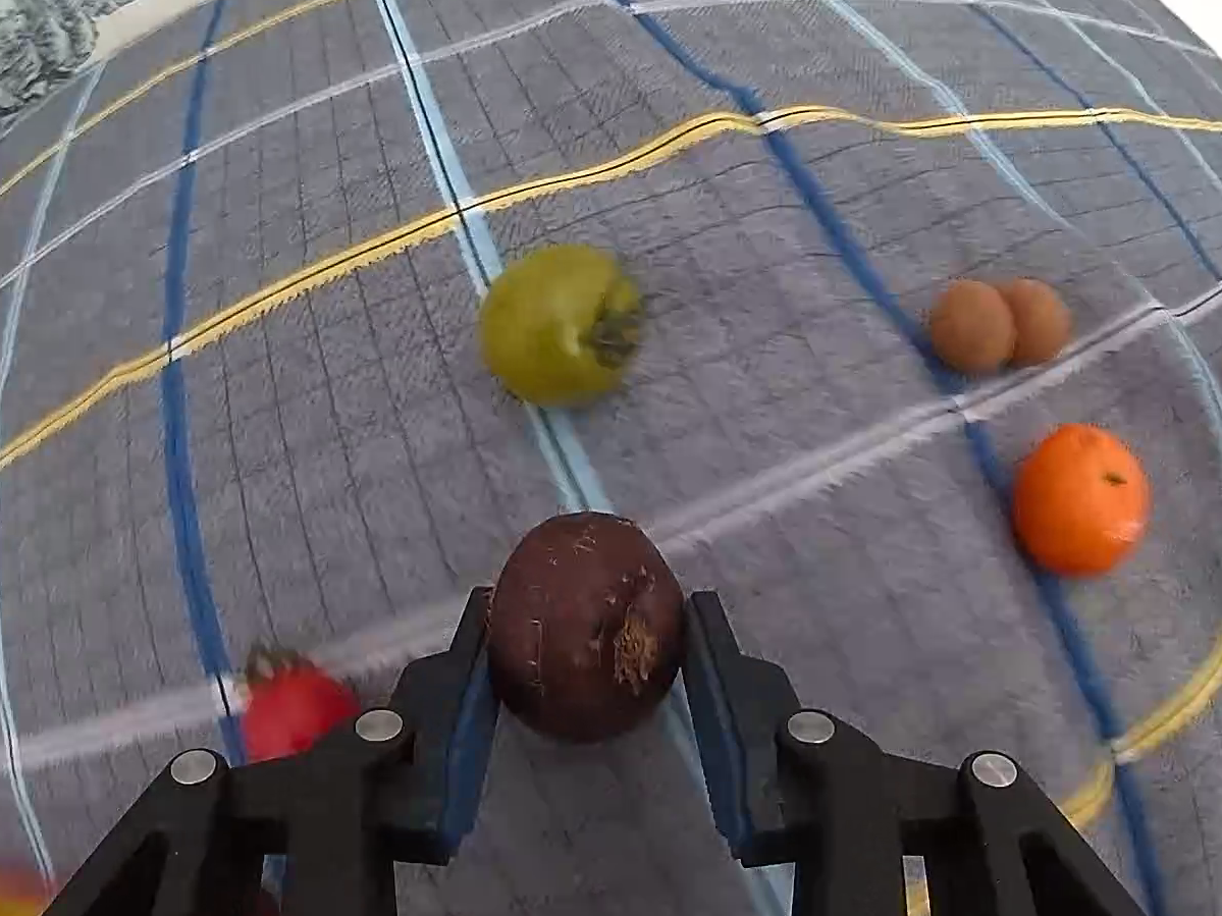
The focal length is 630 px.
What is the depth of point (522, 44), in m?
0.218
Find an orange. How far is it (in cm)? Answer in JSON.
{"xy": [1078, 487], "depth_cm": 11.4}
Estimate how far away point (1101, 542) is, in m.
0.110
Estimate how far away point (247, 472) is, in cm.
15.2
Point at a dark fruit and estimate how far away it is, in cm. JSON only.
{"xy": [586, 616], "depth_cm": 9.3}
